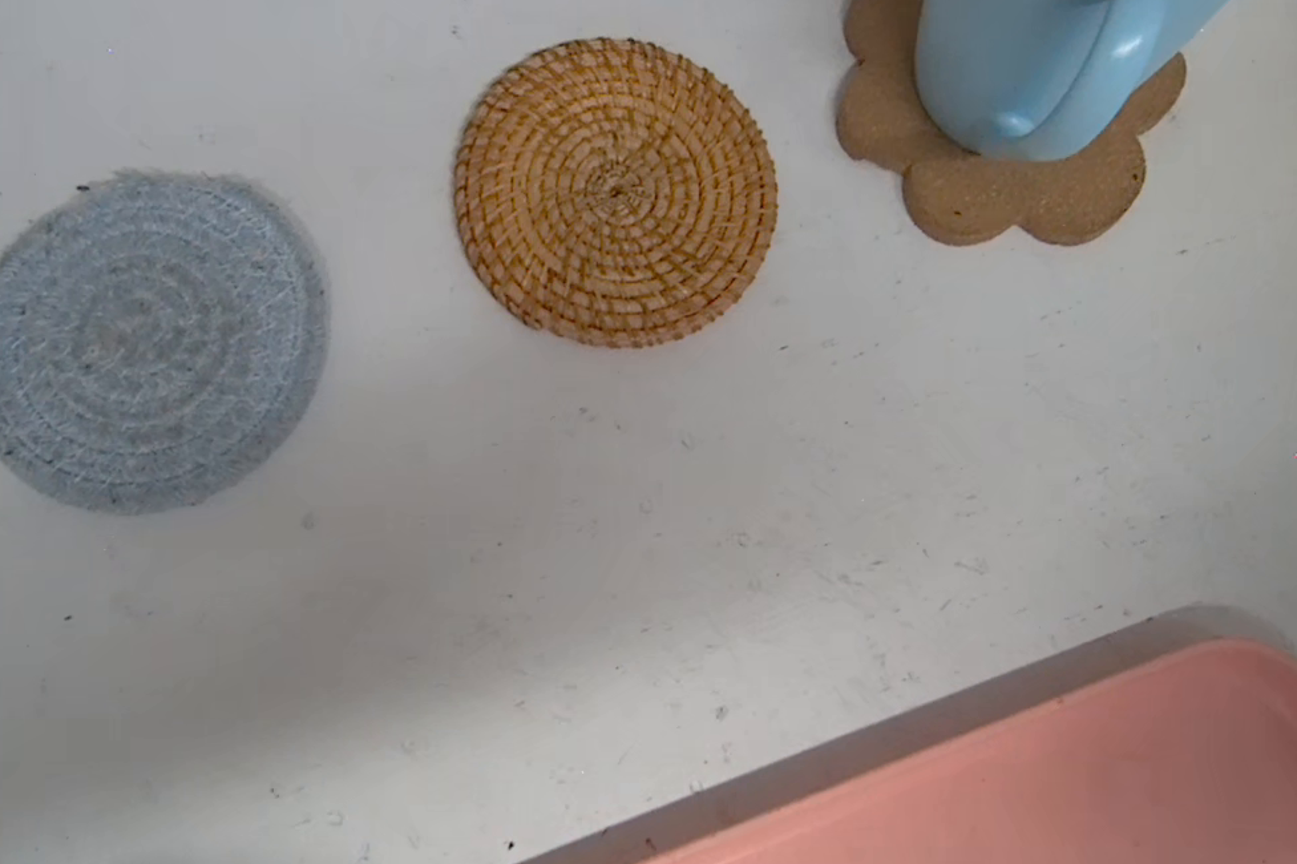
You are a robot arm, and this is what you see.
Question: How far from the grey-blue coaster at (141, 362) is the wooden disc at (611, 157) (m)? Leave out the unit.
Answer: 0.162

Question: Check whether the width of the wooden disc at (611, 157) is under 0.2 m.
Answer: yes

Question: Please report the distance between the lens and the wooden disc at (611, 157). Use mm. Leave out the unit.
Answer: 299

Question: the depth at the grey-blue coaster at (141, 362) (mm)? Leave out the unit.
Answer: 274

